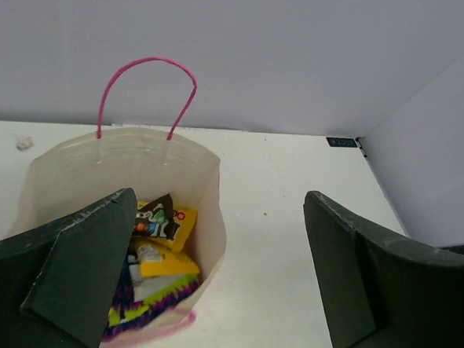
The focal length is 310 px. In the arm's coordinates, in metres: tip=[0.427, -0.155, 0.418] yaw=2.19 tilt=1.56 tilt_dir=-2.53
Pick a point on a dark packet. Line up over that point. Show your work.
Dark packet: pixel (154, 216)
Going straight down, the gripper lands at: (118, 334)
Gap right in the picture ≈ 0.002 m
Gap up in the picture ≈ 0.113 m
Picture right, in the arm's axes = (cos(yaw), sin(yaw)) = (cos(2.19), sin(2.19)) = (-0.580, 0.814)
Picture up, in the arm's axes = (-sin(yaw), cos(yaw)) = (-0.814, -0.580)
Move = gap right · picture right + gap up · picture up = 0.002 · (-0.580, 0.814) + 0.113 · (-0.814, -0.580) = (-0.093, -0.064) m
New position = tip + move = (0.427, -0.155) + (-0.093, -0.064) = (0.334, -0.219) m
Distance to move = √((-0.093)² + (-0.064)²) = 0.113 m
Lined up before the move (within 0.02 m)? 0.113 ≥ 0.02, so no
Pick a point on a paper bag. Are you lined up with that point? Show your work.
Paper bag: pixel (194, 167)
Going straight down, the gripper lands at: (118, 334)
Gap right in the picture ≈ 0.024 m
Gap up in the picture ≈ 0.132 m
Picture right, in the arm's axes = (cos(yaw), sin(yaw)) = (cos(2.19), sin(2.19)) = (-0.580, 0.814)
Picture up, in the arm's axes = (-sin(yaw), cos(yaw)) = (-0.814, -0.580)
Move = gap right · picture right + gap up · picture up = 0.024 · (-0.580, 0.814) + 0.132 · (-0.814, -0.580) = (-0.121, -0.057) m
New position = tip + move = (0.427, -0.155) + (-0.121, -0.057) = (0.306, -0.212) m
Distance to move = √((-0.121)² + (-0.057)²) = 0.134 m
Lined up (within 0.02 m)? 0.134 ≥ 0.02, so no
